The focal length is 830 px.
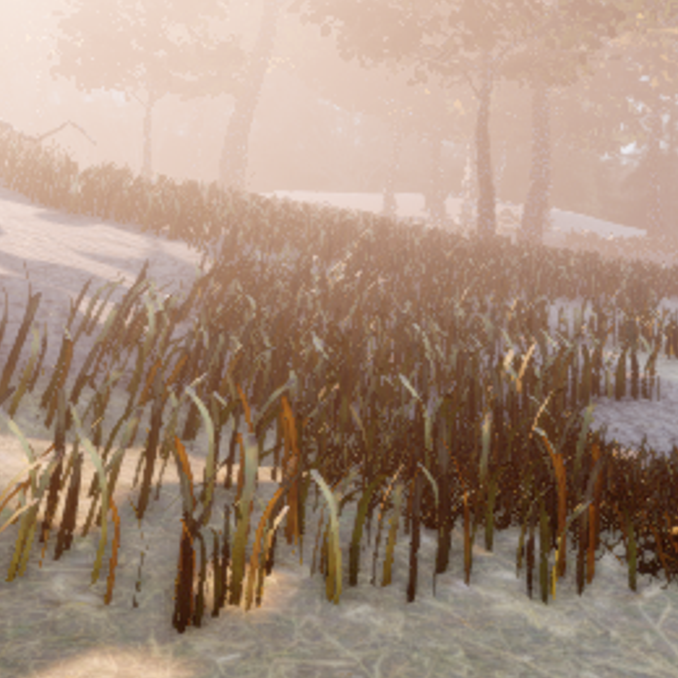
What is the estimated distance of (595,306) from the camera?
66.7 feet

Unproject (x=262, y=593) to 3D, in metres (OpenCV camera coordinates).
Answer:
(-0.52, 1.60, 5.96)

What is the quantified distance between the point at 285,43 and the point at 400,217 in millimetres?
20102

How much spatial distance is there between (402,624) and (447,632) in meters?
0.29

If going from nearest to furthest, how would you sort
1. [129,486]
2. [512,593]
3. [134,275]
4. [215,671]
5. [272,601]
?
[215,671] → [272,601] → [512,593] → [129,486] → [134,275]

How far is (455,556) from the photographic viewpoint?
7.15 m

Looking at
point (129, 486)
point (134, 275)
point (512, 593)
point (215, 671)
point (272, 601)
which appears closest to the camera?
point (215, 671)

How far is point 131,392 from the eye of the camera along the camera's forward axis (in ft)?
29.5

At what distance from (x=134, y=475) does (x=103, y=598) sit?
2.09m

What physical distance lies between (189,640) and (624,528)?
3628 millimetres

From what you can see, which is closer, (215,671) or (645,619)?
(215,671)

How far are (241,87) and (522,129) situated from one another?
33756mm

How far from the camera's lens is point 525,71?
41990 mm

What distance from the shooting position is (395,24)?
112 feet

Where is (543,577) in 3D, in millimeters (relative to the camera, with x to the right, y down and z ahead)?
(1456, 1614, 6426)

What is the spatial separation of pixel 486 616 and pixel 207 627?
1897 mm

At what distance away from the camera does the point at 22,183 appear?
73.1 ft

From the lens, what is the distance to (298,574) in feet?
21.6

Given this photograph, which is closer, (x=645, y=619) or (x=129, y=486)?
(x=645, y=619)

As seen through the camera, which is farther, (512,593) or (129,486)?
(129,486)

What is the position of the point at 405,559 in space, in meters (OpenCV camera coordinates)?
(0.52, 1.63, 7.02)

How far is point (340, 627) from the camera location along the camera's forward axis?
589 centimetres

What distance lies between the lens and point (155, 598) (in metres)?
5.96
